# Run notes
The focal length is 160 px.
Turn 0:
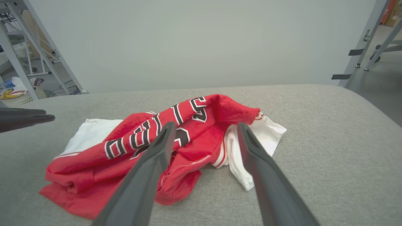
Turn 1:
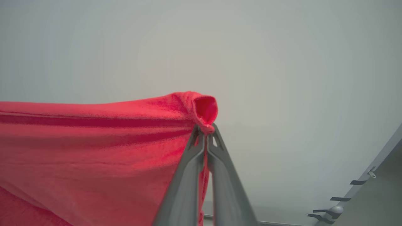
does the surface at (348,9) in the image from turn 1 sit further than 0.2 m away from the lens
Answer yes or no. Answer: Yes
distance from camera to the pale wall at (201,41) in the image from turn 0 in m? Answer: 0.551 m
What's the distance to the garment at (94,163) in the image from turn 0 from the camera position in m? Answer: 0.201 m
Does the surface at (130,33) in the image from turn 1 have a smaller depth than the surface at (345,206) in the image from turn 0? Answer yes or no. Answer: No
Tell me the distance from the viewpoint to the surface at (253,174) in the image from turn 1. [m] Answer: 0.490 m
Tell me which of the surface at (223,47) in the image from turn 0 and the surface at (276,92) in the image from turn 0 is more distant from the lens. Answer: The surface at (223,47) in the image from turn 0
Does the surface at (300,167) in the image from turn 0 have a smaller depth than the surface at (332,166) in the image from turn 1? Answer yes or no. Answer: Yes
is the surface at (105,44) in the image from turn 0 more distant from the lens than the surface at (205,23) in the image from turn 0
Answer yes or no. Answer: Yes
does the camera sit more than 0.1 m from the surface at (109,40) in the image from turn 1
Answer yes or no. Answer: Yes
